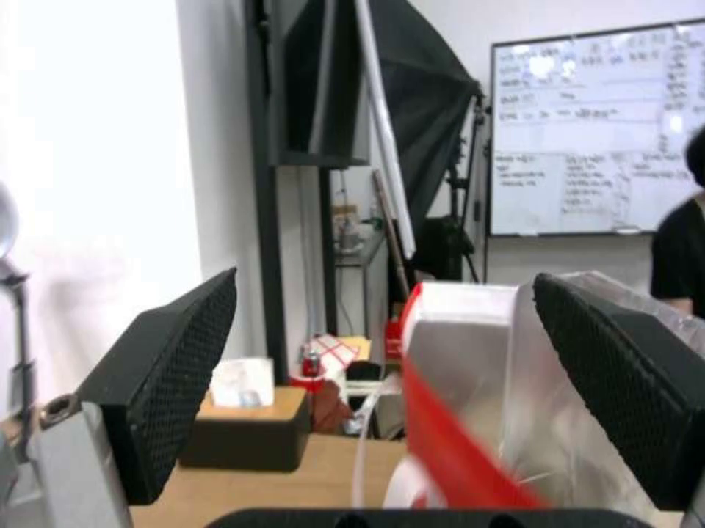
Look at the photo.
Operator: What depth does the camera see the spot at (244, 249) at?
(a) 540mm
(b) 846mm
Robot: b
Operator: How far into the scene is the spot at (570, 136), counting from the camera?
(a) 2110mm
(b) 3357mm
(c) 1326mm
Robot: a
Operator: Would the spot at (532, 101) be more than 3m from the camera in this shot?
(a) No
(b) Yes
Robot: a
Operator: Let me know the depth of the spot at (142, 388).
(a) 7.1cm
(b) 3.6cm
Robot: a
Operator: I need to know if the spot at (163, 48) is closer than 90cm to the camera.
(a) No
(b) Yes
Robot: b
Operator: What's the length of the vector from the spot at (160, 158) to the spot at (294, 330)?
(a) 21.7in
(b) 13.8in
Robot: a
